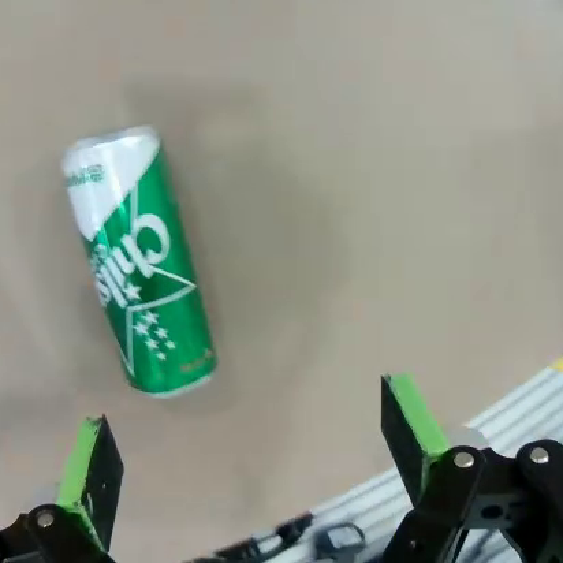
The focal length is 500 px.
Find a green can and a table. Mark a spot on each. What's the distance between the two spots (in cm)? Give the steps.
Green can: at (137, 261), depth ≈ 22.6 cm
Table: at (409, 153), depth ≈ 28.8 cm
Difference in the image plane ≈ 16.8 cm
Depth difference = 28.8 − 22.6 = 6.2 cm
Total distance = √(difference in the image plane² + depth difference²) = √(16.8² + 6.2²) = 17.9 cm
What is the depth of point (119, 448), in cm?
29.6
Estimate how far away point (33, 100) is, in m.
0.244
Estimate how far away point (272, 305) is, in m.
0.293
